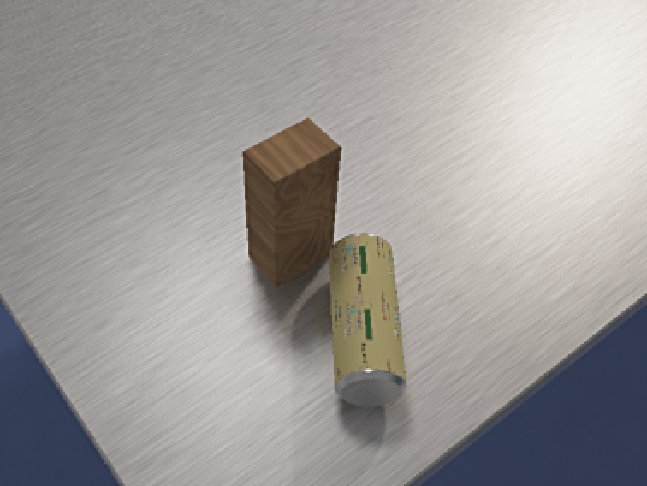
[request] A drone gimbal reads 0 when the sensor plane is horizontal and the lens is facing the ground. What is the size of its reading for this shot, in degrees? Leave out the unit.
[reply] 38
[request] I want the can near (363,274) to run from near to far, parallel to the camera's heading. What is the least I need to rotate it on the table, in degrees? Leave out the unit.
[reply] 5
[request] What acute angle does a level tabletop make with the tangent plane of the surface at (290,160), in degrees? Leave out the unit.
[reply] 0
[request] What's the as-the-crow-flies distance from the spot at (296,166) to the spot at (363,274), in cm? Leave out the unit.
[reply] 10.4
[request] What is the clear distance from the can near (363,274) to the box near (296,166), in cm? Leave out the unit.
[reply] 1.2
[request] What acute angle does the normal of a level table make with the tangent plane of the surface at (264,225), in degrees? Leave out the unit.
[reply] 0
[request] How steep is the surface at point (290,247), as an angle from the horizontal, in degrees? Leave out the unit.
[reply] 90
